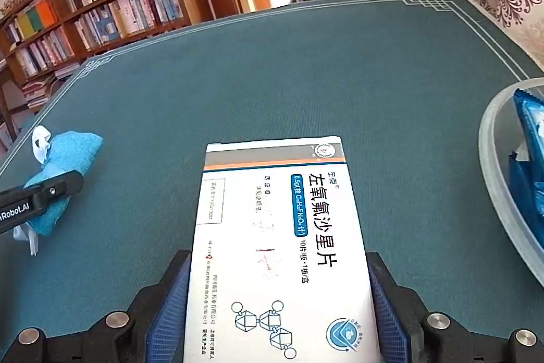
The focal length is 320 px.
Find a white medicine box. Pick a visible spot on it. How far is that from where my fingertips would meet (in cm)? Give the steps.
Where the fingertips would meet: pixel (279, 260), depth ≈ 12.9 cm
White medicine box: pixel (280, 291), depth ≈ 10.0 cm
Ahead = object depth − fingertip depth = 10.0 − 12.9 = -2.9 cm
Right of the fingertips ≈ 0.0 cm
Down from the fingertips ≈ 0.2 cm
Distance = √(ahead² + right² + down²) = √((-2.9)² + 0.0² + 0.2²) = 2.9 cm
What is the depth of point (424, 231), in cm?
17.2
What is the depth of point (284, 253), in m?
0.109
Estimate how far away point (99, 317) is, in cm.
17.7
